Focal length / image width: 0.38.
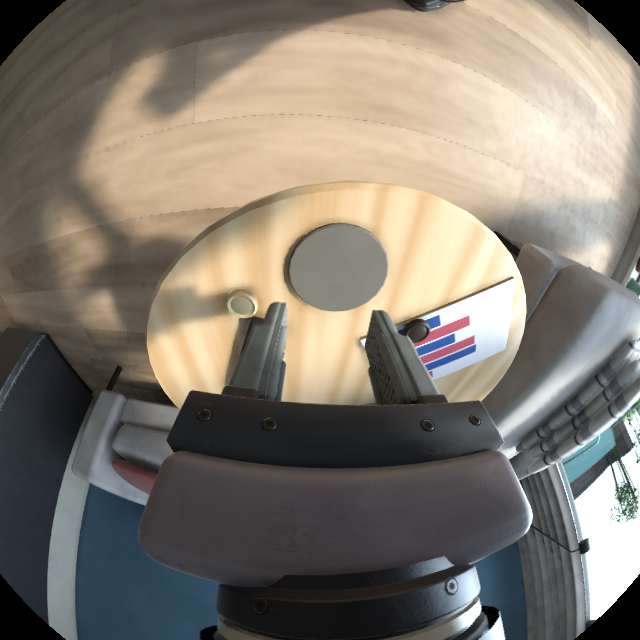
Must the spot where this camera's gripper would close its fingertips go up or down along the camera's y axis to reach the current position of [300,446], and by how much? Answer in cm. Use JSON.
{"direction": "down", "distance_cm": 2.6}

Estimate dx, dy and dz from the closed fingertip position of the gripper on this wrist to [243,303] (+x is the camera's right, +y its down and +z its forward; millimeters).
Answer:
(-78, -19, 73)

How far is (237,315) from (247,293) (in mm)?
29

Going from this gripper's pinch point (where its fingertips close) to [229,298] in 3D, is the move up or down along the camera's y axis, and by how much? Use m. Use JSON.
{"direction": "up", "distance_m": 0.024}

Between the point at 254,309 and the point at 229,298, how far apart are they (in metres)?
0.027

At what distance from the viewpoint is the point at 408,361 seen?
0.336 ft

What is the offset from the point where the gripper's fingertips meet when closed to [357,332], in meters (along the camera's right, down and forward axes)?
(0.036, 0.010, 0.116)

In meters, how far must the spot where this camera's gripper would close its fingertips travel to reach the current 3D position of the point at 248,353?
0.066

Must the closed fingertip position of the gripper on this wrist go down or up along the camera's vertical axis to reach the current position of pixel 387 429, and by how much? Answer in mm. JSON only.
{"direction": "down", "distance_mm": 25}

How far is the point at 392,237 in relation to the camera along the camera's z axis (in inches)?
7.76

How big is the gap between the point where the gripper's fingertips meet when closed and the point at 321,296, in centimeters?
7.9

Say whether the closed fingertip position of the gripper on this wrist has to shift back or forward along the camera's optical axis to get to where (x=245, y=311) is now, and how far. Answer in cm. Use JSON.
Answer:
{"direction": "forward", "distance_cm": 7.9}

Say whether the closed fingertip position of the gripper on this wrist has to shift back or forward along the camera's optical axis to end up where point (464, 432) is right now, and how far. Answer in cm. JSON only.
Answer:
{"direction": "back", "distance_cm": 9.6}

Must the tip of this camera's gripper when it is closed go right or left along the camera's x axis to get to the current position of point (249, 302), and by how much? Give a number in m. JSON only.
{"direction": "left", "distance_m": 0.072}

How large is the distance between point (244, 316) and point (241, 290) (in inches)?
1.13

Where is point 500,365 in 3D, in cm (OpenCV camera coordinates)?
(31.0, 7.8, 33.9)

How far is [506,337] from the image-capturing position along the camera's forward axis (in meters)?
0.285

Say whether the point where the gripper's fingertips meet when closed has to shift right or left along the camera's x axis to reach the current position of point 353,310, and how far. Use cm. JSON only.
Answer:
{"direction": "right", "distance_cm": 2.9}

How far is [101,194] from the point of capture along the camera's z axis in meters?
0.448

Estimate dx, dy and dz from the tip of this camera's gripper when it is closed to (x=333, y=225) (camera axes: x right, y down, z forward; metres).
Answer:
(0.006, -0.078, 0.031)
